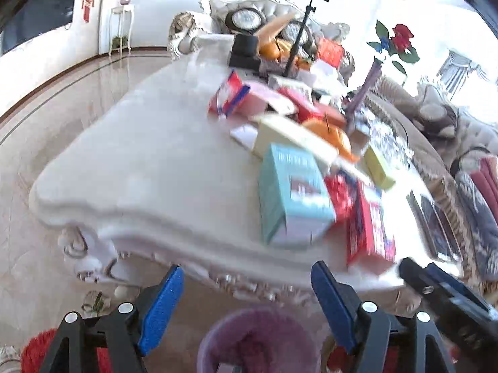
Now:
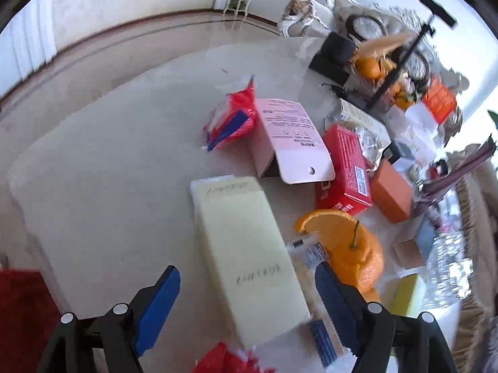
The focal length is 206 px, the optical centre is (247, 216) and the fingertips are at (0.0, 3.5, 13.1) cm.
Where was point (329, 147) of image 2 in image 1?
[286, 96]
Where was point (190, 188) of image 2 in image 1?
[229, 135]
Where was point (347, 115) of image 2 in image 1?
[281, 82]
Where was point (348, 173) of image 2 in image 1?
[304, 105]
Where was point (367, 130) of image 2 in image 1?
[296, 86]
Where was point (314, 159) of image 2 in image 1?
[285, 102]
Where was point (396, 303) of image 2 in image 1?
[370, 165]
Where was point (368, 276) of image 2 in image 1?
[346, 144]
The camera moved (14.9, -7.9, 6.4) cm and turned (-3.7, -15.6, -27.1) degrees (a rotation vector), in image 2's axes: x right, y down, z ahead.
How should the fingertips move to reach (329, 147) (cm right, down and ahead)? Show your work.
Same point in image 1: (286, 96)
Lens distortion: too large to triangulate
Depth by eye ≈ 19.8 cm
Right of the camera ≈ 8.7 cm
Down from the camera ≈ -7.4 cm
From the fingertips = (right, down, depth) - fingertips = (8.7, -7.4, 19.8) - (0.0, 3.5, 13.1) = (8.7, -10.9, 6.7) cm
Between the fingers? no
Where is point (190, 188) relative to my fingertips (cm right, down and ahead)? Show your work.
Same point in image 1: (229, 135)
Lens distortion: small
With the camera's turn undone = (229, 135) rotated by (3.7, 15.6, 27.1) degrees = (329, 130)
Shift in x = 329 - 190 = 139 px
Pixels from centre = 329 - 247 = 82 px
Depth = (focal length × move right - pixels from centre × move ahead) / shift = (206 × 14.9 - 82 × 6.4) / 139 = (3069.4 - 524.8) / 139 = 2544.6 / 139 = 18.3 cm
Right of the camera ≈ -5.2 cm
Down from the camera ≈ -2.6 cm
From the fingertips = (right, down, depth) - fingertips = (-5.2, -2.6, 18.3) - (0.0, 3.5, 13.1) = (-5.2, -6.1, 5.2) cm
Between the fingers? no
